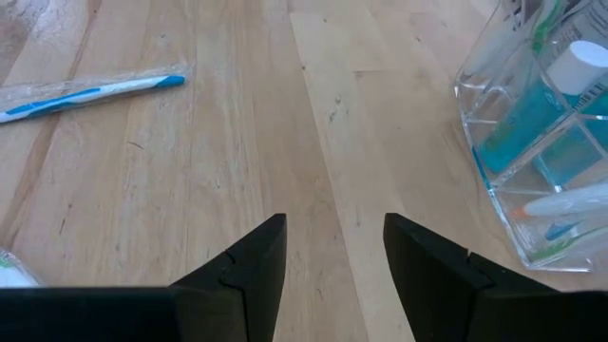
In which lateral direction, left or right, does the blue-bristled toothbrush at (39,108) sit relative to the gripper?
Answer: Left
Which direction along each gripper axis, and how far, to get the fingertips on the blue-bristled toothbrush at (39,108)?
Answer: Left by 19.8 centimetres, up by 2.3 centimetres and forward by 11.9 centimetres
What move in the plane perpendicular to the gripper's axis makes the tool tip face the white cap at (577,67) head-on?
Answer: Right by 13.4 centimetres and up by 5.1 centimetres
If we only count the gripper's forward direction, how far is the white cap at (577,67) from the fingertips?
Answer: 7.5 centimetres
